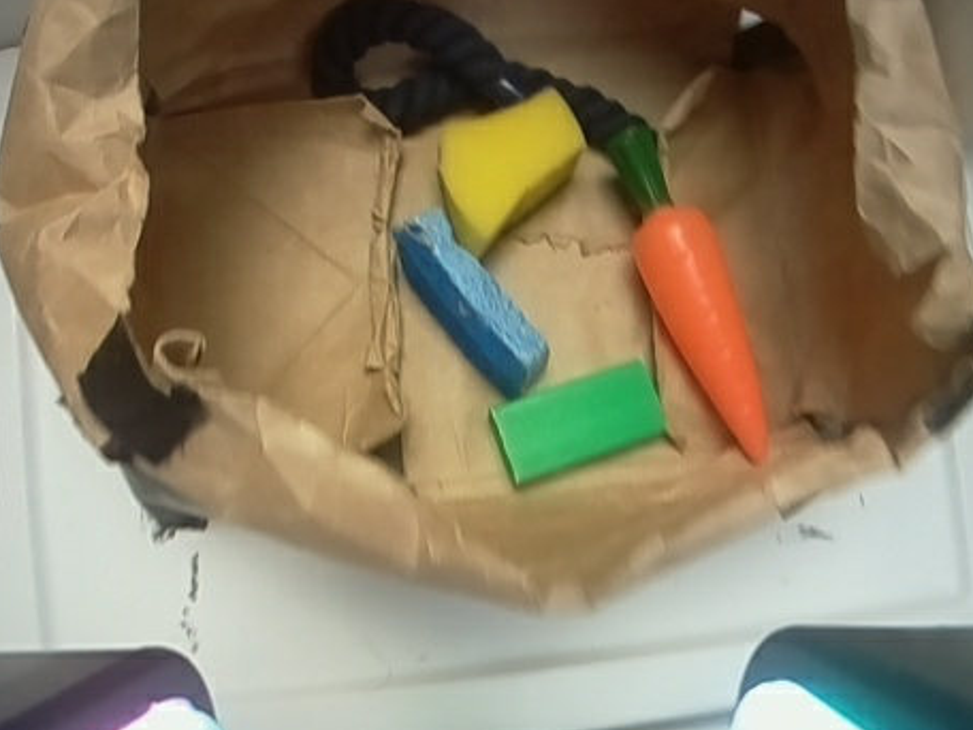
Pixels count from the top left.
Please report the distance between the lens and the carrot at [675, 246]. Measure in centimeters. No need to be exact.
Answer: 25 cm.
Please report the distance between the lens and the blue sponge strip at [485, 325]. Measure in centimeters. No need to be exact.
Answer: 25 cm.
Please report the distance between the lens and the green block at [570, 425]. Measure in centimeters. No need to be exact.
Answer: 26 cm.
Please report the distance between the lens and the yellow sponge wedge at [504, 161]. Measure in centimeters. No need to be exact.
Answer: 25 cm.
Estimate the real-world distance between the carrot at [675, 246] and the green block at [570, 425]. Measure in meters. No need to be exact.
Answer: 0.07 m.
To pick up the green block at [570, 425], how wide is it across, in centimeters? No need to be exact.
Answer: 3 cm.
